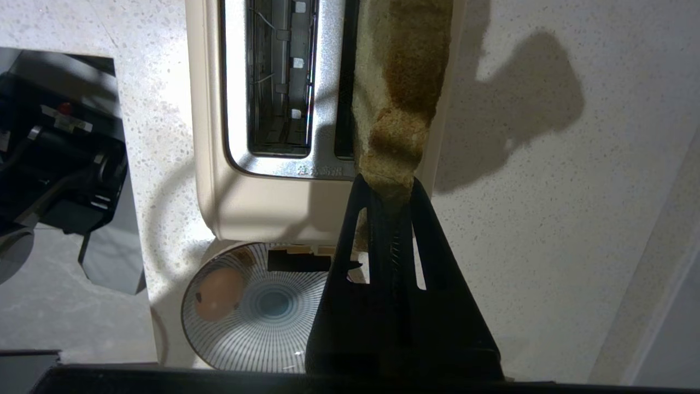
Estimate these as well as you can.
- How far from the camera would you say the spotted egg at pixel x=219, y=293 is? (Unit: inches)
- 13 in.
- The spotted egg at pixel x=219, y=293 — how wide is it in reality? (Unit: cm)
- Best guess: 4 cm.
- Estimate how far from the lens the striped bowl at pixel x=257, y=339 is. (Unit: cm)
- Depth: 38 cm.
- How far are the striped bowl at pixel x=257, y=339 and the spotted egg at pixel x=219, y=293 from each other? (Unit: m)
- It comes to 0.08 m.
